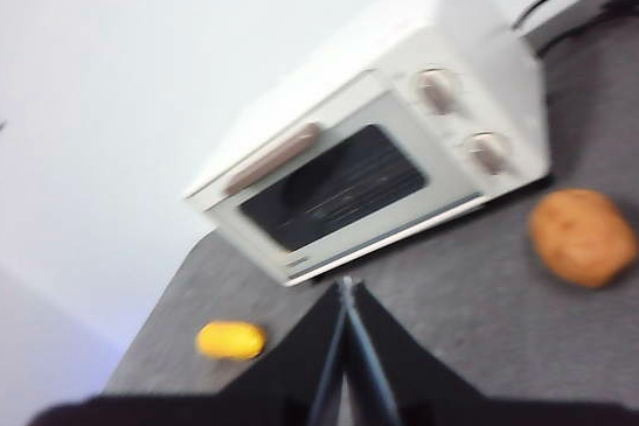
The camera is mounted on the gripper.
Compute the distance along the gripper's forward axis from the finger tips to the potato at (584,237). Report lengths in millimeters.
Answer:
213
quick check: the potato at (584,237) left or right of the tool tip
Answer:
right
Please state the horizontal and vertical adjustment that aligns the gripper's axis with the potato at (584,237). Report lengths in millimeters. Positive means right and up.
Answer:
(161, -89)
